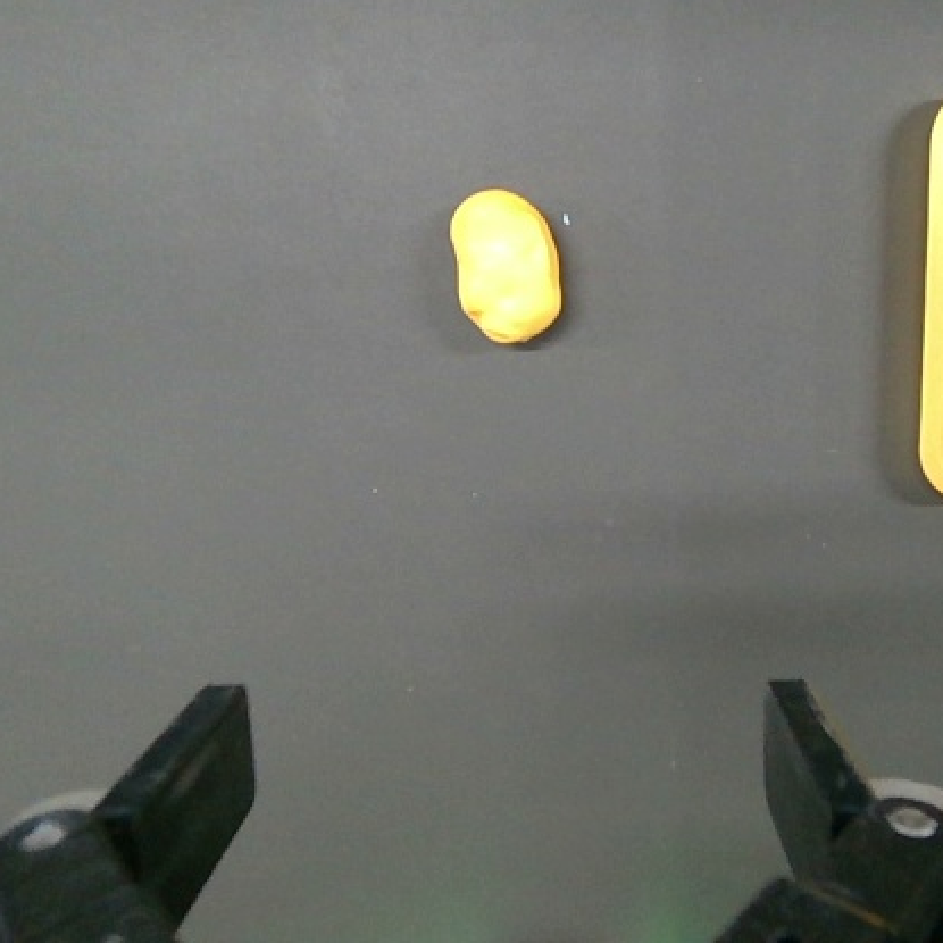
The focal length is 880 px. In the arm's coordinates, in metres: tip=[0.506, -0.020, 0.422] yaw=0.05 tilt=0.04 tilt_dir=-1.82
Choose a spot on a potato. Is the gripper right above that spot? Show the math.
Potato: at (505, 251)
Where the gripper would land: (559, 419)
Error right in the image ~ -0.028 m
Error up in the image ~ 0.109 m
Image right, in the arm's axes = (cos(yaw), sin(yaw)) = (cos(0.05), sin(0.05)) = (0.999, 0.050)
Image up, in the arm's axes = (-sin(yaw), cos(yaw)) = (-0.050, 0.999)
Move = error right * image right + error up * image up = -0.028 * (0.999, 0.050) + 0.109 * (-0.050, 0.999) = (-0.033, 0.107) m
New position = tip + move = (0.506, -0.020) + (-0.033, 0.107) = (0.473, 0.087) m
Length of the move = sqrt((-0.033)**2 + 0.107**2) = 0.112 m
Lined up (within 0.02 m)? 0.112 >= 0.02, so no
